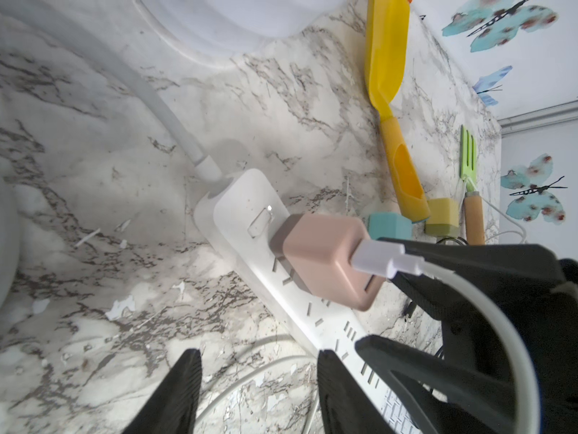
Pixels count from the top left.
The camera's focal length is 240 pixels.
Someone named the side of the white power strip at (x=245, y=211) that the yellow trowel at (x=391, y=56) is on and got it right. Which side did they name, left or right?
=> right
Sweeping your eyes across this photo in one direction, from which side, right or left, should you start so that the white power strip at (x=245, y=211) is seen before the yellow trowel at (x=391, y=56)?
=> left
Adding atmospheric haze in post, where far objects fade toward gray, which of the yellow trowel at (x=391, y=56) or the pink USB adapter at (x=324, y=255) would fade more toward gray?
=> the yellow trowel
